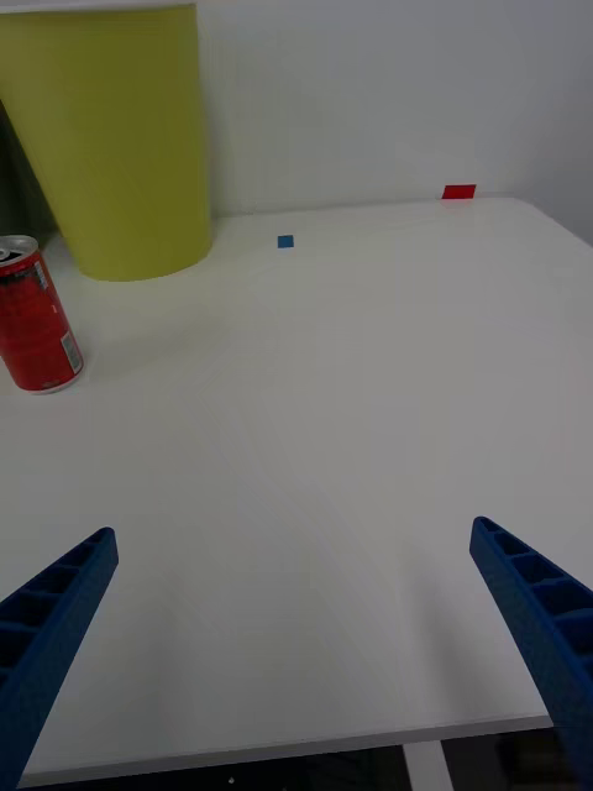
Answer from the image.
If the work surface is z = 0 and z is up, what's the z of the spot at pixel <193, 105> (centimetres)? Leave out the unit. 15.2
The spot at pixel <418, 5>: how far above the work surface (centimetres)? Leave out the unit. 21.7
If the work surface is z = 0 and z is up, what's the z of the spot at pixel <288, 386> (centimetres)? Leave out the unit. 0.0
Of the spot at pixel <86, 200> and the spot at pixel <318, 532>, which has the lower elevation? spot at pixel <318, 532>
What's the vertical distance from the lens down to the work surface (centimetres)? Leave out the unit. 21.9
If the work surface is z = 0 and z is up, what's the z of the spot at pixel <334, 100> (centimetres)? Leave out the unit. 13.1
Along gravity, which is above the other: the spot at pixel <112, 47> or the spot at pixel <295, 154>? spot at pixel <112, 47>
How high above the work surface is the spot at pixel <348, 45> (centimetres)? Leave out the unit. 18.5
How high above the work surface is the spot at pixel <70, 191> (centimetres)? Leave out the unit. 9.5
